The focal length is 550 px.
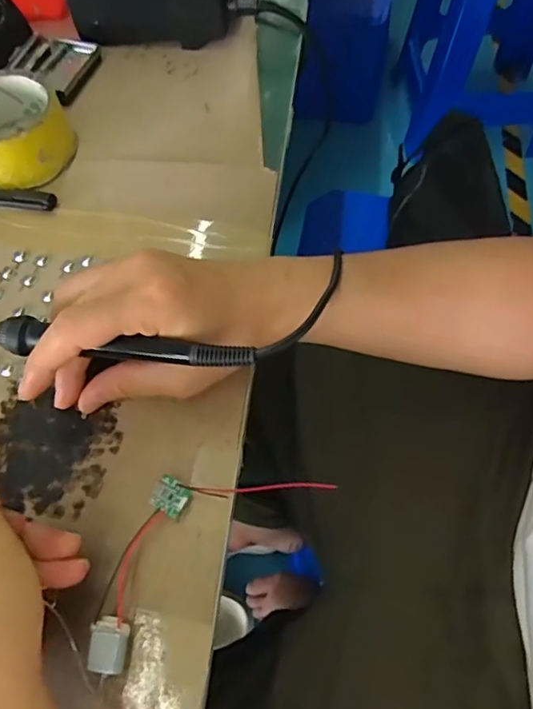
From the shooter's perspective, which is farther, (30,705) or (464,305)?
(464,305)

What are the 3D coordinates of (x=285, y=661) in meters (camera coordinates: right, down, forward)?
(0.012, 0.216, 0.404)

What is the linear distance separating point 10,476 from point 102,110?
12.15 inches

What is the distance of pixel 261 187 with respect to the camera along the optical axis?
0.413 metres

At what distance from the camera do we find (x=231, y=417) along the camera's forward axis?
335mm

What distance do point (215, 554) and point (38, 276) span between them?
22.7cm

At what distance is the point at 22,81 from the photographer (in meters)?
0.417

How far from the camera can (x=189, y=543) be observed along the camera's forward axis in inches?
12.12

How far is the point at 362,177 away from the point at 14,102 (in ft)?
4.215

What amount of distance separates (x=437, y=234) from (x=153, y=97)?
0.397 meters

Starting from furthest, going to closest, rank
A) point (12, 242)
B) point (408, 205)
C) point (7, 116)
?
point (408, 205)
point (7, 116)
point (12, 242)

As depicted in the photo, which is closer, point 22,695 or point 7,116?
point 22,695

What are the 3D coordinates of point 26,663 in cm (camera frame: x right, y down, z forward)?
(-9.4, 12.0, 21.8)

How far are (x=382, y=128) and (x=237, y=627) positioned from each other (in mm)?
1315

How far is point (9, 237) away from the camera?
39.6 cm

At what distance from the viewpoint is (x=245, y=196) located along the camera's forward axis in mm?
409

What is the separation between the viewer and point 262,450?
45.7 cm

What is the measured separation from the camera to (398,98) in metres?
1.523

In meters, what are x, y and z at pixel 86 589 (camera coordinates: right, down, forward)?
(-0.096, 0.124, 0.297)

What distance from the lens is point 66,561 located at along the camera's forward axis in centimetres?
27.2

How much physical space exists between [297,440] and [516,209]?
114.0 centimetres

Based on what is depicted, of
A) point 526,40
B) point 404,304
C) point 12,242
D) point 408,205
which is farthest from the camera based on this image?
point 526,40

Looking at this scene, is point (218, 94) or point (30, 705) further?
point (218, 94)
